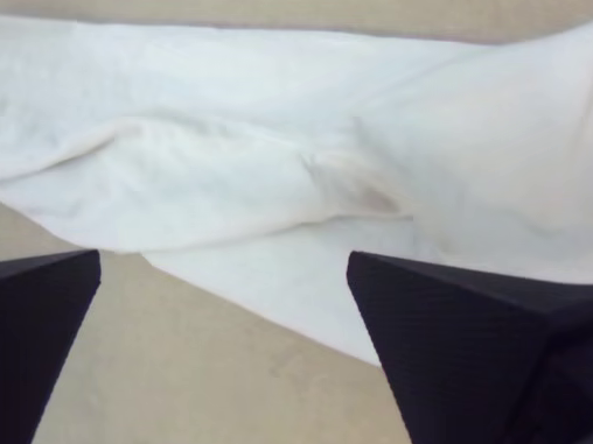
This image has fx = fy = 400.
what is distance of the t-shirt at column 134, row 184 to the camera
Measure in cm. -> 20.8 centimetres.
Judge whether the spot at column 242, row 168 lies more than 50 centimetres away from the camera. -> No.
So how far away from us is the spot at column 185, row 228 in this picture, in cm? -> 20.4 centimetres.
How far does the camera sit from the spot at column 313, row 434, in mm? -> 206 millimetres.
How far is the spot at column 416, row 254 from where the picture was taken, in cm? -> 18.4 centimetres.
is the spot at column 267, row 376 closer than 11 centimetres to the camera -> No.
